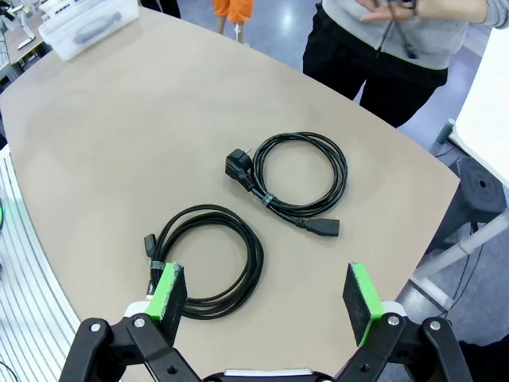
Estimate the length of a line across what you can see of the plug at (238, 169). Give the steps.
Actual span: about 3.6 cm
Edges: (225, 171), (249, 169)
Apparent span = sqrt((249 - 225)^2 + (171 - 169)^2) = 24 px
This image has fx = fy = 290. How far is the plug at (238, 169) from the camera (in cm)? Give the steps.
Distance = focal length * actual span / apparent span = 290 * 3.6 / 24 = 43.5 cm
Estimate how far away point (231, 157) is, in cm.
42.5
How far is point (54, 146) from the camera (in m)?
0.514
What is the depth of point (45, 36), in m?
0.583
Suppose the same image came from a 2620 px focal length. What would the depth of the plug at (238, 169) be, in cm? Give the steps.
Distance = focal length * actual span / apparent span = 2620 * 3.6 / 24 = 393.0 cm
